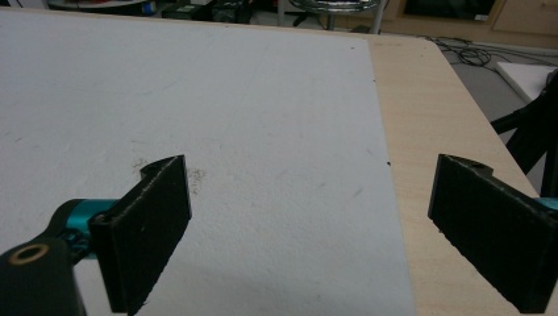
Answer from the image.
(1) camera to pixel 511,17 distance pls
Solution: 79 inches or so.
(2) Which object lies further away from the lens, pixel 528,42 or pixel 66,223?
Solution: It would be pixel 528,42.
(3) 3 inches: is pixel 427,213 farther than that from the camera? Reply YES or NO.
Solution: YES
